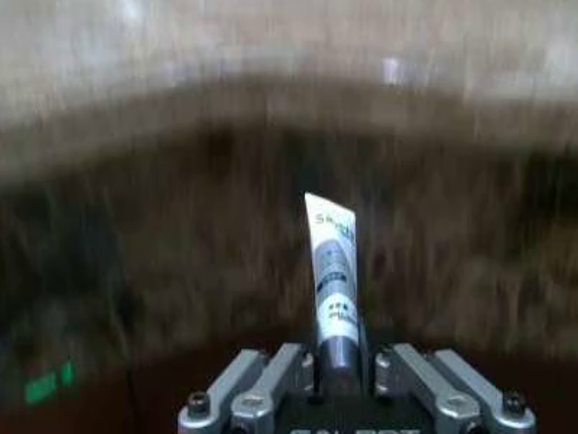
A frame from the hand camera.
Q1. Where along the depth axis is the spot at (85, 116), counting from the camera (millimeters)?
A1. 253 millimeters

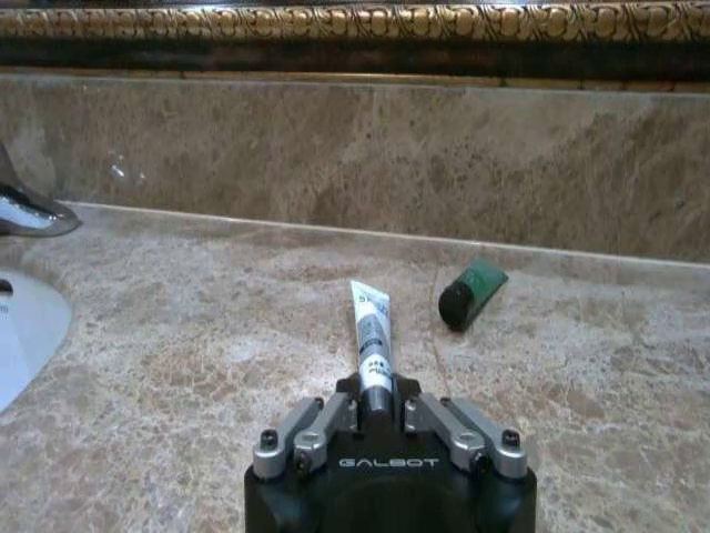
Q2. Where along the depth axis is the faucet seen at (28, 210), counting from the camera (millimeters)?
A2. 404 millimeters

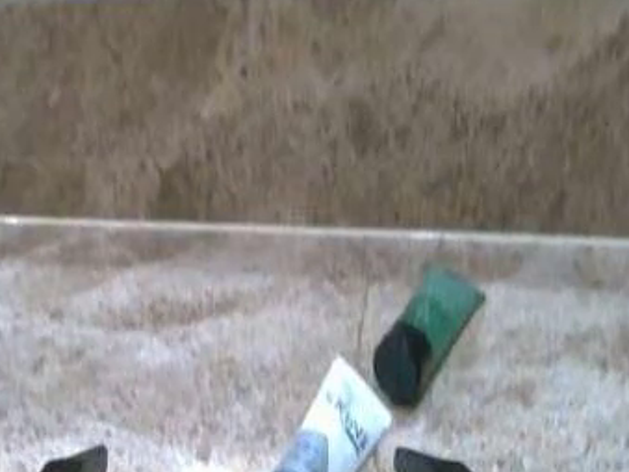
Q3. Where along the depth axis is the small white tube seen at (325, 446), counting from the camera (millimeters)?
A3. 253 millimeters

